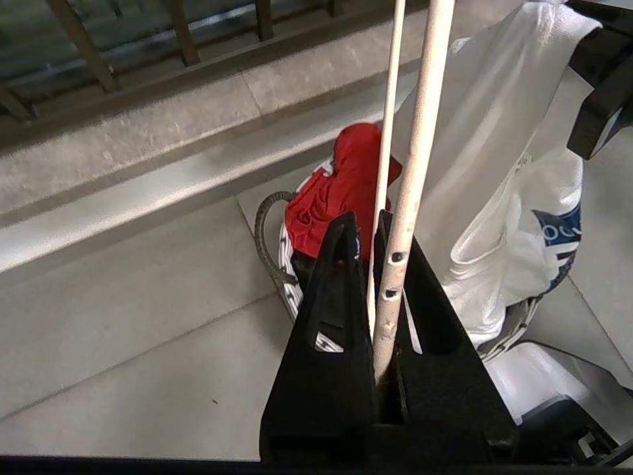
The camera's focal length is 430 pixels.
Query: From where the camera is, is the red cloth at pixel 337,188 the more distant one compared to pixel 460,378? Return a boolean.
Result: true
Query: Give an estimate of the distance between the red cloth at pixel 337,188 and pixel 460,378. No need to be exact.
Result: roughly 53 cm
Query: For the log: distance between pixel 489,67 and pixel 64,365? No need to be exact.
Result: roughly 92 cm
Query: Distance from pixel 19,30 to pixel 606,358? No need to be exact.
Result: roughly 118 cm
